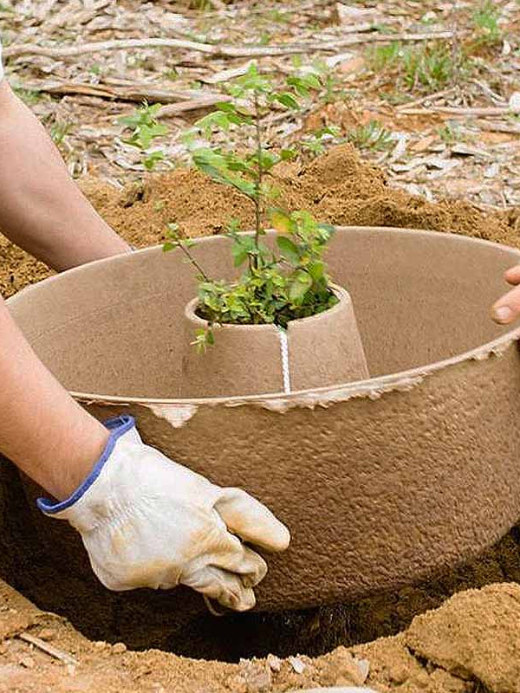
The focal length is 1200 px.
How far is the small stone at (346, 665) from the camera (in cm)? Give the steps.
Opposite edges: (328, 669), (370, 669)
True size ≈ 6.4 cm
Size in the image = 370 − 328 = 42 px
Depth = focal length × true size ÷ size in the image = 1200 × 6.4 ÷ 42 = 182.9 cm
